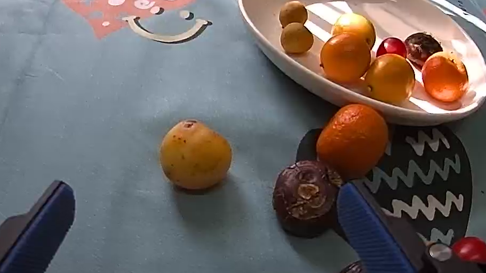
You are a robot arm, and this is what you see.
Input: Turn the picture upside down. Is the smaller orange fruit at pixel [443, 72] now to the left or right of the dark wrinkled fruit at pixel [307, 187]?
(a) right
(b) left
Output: b
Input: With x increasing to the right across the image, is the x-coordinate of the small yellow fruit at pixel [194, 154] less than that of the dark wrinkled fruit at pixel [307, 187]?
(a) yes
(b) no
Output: a
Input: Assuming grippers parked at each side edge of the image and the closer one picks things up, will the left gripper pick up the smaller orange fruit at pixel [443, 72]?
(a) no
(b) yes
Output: a
